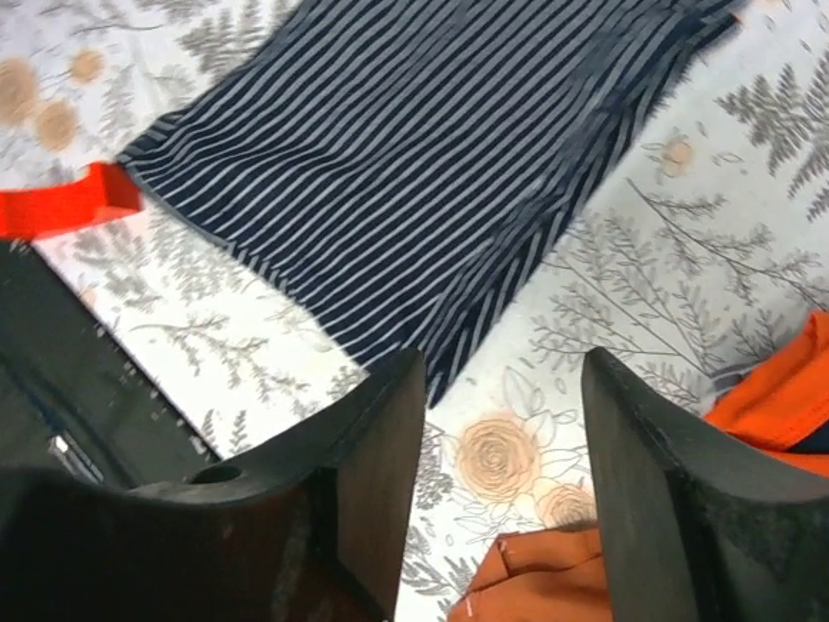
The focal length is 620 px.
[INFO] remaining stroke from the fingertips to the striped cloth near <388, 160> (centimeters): 16
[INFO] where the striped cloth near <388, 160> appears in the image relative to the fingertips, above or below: above
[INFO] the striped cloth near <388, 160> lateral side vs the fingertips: left
